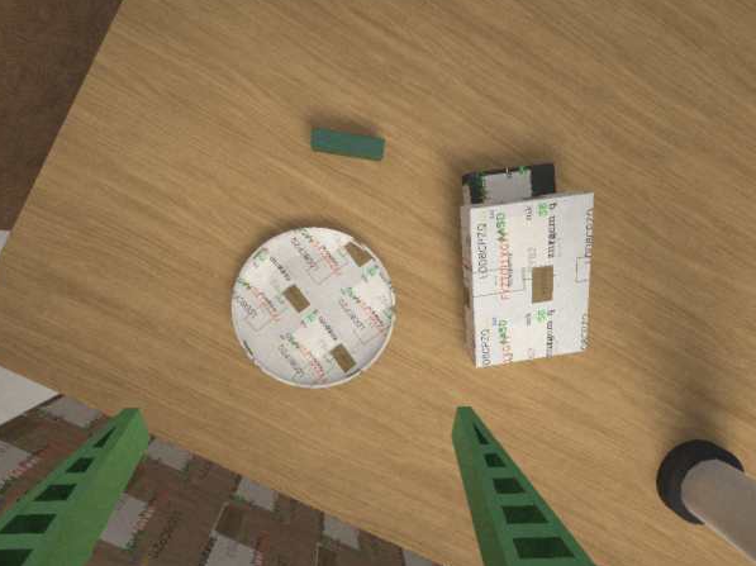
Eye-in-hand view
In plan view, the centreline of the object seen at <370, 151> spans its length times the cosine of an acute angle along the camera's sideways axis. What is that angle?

8 degrees.

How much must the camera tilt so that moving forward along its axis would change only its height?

8 degrees.

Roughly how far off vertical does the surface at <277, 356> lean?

75 degrees.

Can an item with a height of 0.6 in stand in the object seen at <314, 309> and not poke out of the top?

No.

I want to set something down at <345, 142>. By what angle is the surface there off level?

0 degrees.

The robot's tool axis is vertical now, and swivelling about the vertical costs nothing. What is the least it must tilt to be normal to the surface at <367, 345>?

18 degrees.

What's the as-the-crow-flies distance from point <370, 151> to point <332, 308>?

6.1 in.

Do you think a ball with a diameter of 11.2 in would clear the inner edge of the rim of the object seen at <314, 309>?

No.

